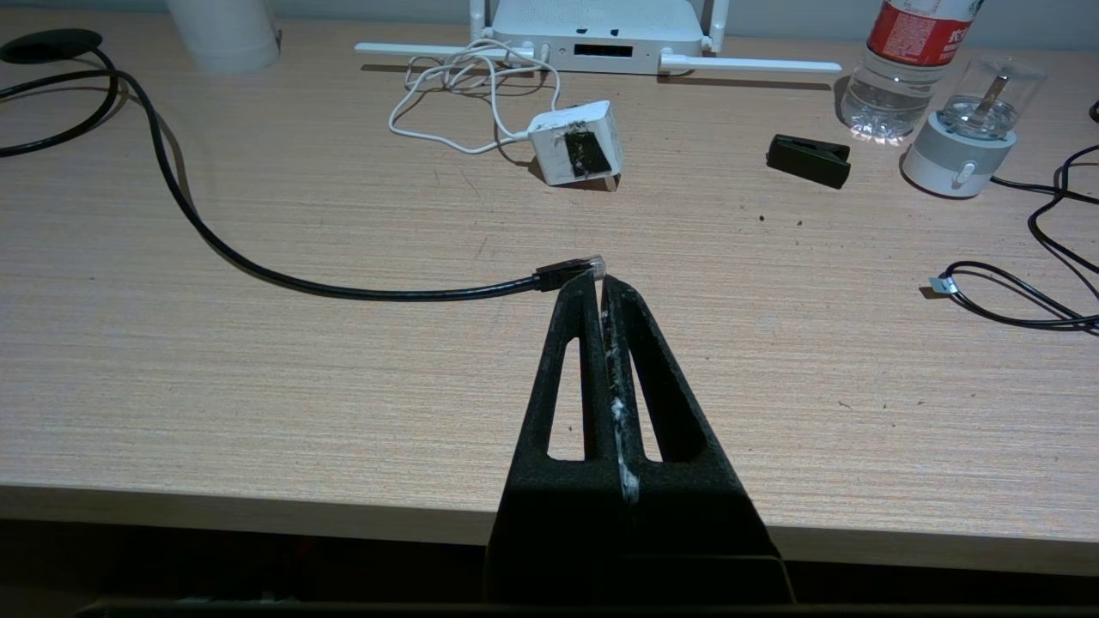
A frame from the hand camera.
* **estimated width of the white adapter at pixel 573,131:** 61 mm
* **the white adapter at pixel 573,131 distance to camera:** 387 mm
